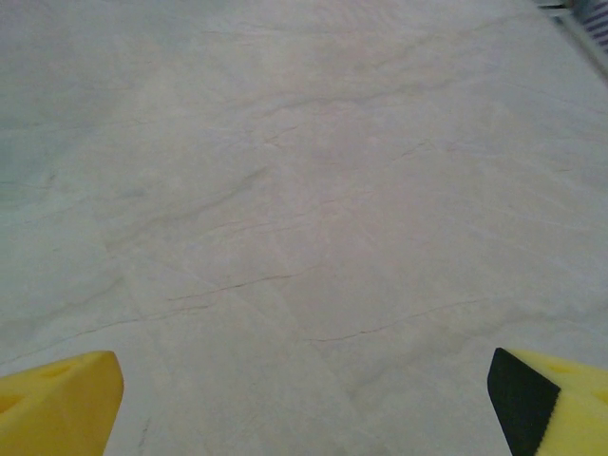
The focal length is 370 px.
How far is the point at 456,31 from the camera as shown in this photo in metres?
0.297

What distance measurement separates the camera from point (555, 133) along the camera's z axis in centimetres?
23.4

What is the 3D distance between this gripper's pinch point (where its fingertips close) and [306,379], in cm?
6.8

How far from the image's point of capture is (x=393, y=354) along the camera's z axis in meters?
0.160

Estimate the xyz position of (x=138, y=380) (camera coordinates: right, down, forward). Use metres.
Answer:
(-0.068, 0.063, 0.155)

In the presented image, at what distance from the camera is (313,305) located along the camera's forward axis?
0.173m

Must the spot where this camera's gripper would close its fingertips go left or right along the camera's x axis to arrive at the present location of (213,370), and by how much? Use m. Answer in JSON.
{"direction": "left", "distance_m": 0.038}

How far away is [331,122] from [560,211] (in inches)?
5.55

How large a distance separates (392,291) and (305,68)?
0.582 feet

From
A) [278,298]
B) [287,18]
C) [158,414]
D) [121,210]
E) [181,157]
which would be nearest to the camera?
[158,414]

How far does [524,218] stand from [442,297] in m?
0.071

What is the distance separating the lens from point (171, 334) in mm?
165

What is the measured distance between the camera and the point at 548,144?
9.00 inches

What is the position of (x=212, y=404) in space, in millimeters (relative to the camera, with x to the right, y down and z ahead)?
(-35, 71, 150)

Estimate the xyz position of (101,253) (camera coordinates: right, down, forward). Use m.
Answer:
(-0.100, 0.012, 0.188)

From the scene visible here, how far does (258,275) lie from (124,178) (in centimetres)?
10.2

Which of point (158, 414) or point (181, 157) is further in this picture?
point (181, 157)

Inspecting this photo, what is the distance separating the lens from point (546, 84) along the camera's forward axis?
261 millimetres

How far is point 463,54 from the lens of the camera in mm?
280

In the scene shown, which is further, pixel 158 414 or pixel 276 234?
pixel 276 234

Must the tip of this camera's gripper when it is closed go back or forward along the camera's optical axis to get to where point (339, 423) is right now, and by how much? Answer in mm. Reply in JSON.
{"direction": "forward", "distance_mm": 53}

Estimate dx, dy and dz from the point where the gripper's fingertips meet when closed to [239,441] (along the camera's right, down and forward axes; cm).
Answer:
(-2.4, 4.7, 5.0)

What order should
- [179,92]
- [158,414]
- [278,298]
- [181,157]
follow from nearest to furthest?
[158,414], [278,298], [181,157], [179,92]

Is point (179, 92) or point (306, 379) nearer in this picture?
point (306, 379)

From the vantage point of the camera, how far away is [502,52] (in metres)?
0.282

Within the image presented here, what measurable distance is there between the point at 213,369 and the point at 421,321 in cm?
9.4
